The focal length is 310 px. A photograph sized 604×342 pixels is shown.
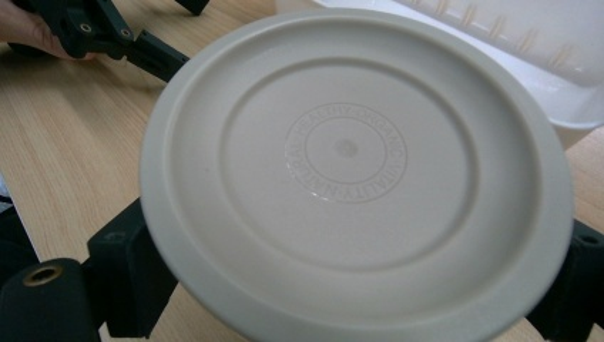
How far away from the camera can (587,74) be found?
219 mm

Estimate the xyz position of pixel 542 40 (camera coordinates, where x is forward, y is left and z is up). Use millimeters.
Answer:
(230, -180, 97)

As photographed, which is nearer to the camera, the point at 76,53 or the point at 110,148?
the point at 76,53

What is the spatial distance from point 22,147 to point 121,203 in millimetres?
87

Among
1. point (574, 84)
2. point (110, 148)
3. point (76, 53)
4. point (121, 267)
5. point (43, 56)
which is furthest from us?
point (43, 56)

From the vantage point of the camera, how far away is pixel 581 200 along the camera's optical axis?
17.1 cm

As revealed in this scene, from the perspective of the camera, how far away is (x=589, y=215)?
16.6 centimetres

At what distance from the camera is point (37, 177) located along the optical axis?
182 millimetres

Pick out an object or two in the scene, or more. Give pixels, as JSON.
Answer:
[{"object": "round cream plate", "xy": [356, 171]}]

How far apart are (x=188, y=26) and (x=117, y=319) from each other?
265 mm

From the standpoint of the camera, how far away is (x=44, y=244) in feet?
0.52

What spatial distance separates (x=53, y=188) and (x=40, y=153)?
0.108ft

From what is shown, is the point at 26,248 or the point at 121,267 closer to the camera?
the point at 121,267

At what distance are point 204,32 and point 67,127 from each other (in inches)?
5.16

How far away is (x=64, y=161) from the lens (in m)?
0.19

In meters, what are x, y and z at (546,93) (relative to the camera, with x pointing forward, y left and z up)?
(0.218, -0.173, 0.055)

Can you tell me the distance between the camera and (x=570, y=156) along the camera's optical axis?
188 millimetres

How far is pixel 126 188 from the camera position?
17.8 centimetres
